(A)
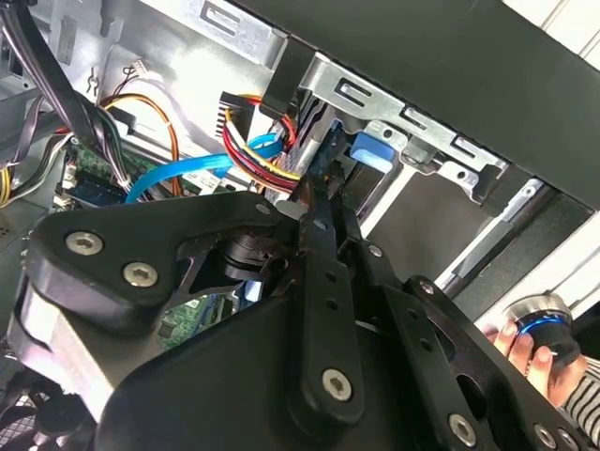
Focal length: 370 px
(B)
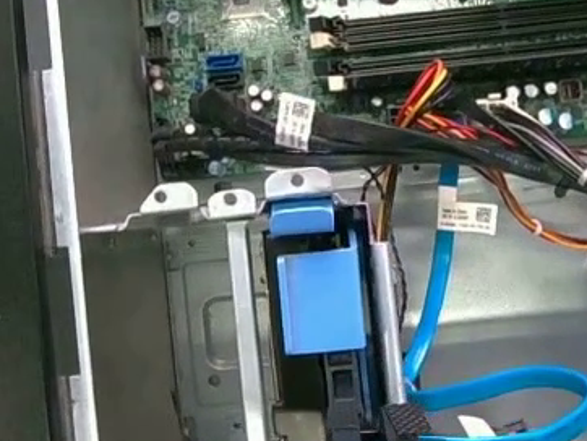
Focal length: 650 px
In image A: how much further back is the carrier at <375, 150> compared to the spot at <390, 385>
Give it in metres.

0.063

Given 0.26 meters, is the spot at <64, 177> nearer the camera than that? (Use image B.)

yes

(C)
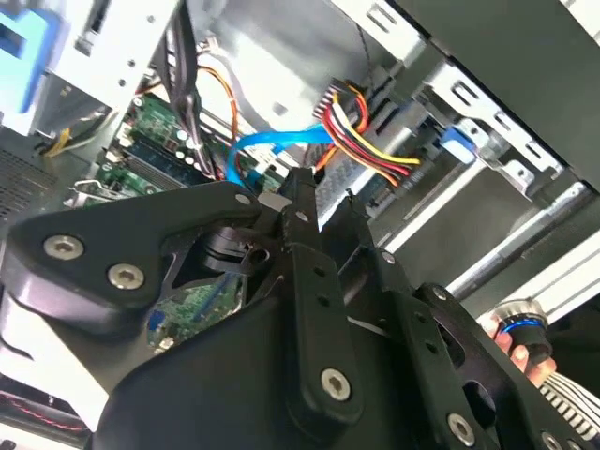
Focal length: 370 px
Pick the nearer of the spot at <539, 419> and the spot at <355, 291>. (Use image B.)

spot at <355, 291>

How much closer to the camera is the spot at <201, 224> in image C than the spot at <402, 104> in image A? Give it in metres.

0.030

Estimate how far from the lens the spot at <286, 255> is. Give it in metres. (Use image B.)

0.170

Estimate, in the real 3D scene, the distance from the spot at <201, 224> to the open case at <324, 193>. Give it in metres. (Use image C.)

0.155

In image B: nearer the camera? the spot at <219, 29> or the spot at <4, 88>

spot at <4, 88>

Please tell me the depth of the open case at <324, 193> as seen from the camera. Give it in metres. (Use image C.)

0.243

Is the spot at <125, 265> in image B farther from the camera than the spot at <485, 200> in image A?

yes

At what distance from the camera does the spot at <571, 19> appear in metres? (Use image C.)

0.136

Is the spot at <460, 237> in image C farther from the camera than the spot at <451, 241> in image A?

yes

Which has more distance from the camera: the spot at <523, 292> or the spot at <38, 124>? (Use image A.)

spot at <523, 292>

